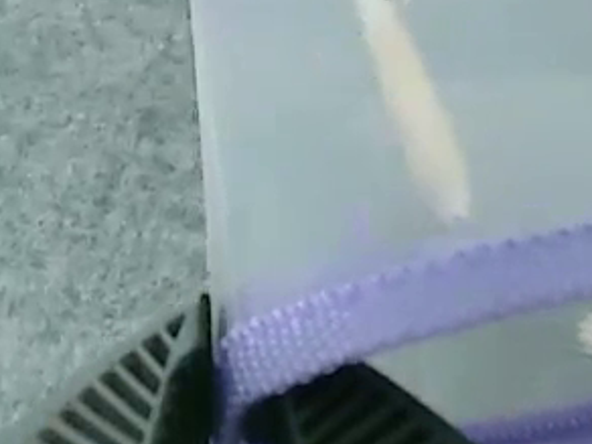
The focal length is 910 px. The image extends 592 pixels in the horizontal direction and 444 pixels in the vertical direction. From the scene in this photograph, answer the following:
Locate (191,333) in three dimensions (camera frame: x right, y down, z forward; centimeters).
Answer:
(-1.4, 1.5, 12.4)

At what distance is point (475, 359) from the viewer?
0.889ft

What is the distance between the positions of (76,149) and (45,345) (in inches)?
2.34

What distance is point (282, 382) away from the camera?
0.11 m

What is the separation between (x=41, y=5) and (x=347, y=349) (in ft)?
0.67

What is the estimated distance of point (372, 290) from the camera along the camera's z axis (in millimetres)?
109

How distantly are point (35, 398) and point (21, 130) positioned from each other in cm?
8.0

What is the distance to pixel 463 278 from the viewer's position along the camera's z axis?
0.11m

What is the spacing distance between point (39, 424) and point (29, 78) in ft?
0.63

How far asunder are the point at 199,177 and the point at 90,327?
0.183 feet

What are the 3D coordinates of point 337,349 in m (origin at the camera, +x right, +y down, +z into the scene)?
(0.005, 0.015, 0.110)

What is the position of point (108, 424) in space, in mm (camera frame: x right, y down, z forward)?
(-21, 23, 104)

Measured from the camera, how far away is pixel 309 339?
0.361 ft

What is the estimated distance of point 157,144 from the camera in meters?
0.28

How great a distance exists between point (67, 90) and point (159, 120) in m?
0.03

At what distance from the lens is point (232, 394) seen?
11.6cm

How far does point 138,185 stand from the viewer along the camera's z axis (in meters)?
0.28

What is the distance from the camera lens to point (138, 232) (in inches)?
10.95
